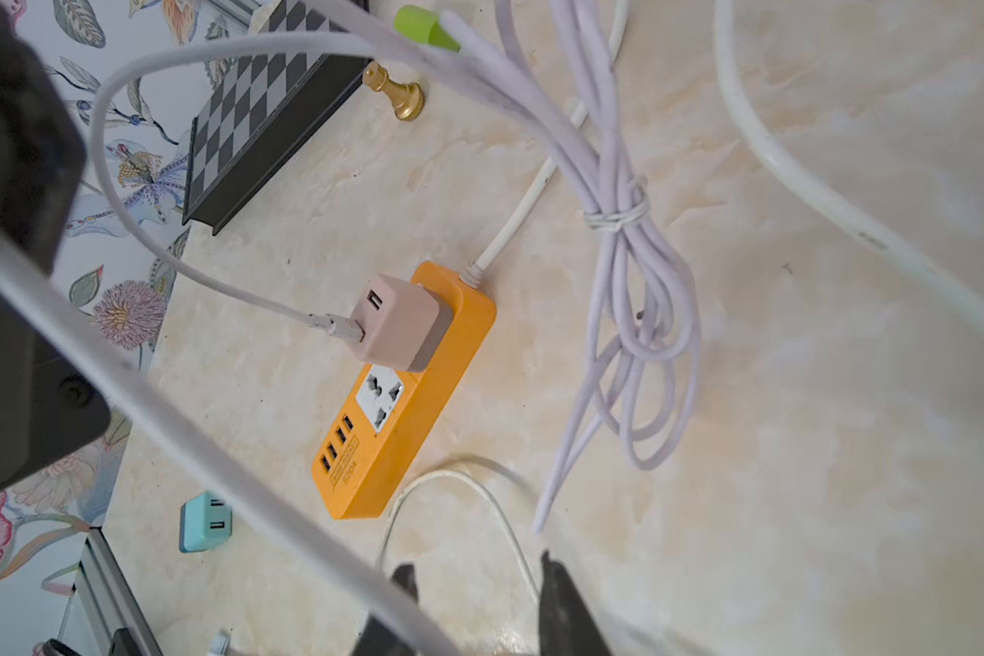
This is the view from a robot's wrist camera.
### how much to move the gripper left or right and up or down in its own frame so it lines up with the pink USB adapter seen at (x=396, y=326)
4.3 centimetres left / 3.3 centimetres down

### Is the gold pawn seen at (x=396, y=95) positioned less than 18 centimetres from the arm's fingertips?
nope

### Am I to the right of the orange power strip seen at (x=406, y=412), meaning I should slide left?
yep

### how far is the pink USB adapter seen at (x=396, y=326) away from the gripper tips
17.4 centimetres

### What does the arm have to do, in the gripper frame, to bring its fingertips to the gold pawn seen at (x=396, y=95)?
6.5 centimetres left / 5.5 centimetres up / 35.3 centimetres forward

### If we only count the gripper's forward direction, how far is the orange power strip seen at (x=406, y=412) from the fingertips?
17.6 centimetres

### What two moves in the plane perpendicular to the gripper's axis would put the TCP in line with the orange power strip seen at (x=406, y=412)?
4.4 centimetres left / 9.2 centimetres down

